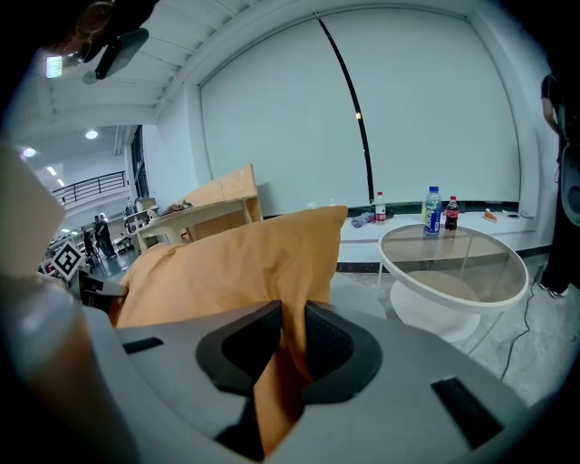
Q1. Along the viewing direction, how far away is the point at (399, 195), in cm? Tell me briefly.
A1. The point at (399, 195) appears at a camera distance of 85.0 cm.

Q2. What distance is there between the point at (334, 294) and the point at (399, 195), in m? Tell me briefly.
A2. A string stretched from the point at (334, 294) to the point at (399, 195) would measure 0.967 m.

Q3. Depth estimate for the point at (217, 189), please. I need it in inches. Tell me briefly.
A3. The point at (217, 189) is at a depth of 48.7 in.

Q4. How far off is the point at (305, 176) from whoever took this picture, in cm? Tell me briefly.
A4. The camera sees the point at (305, 176) at a depth of 110.9 cm.

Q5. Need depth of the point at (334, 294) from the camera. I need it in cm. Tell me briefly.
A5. The point at (334, 294) sits 35.1 cm from the camera.

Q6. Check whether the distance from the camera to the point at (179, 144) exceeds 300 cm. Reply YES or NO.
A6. NO

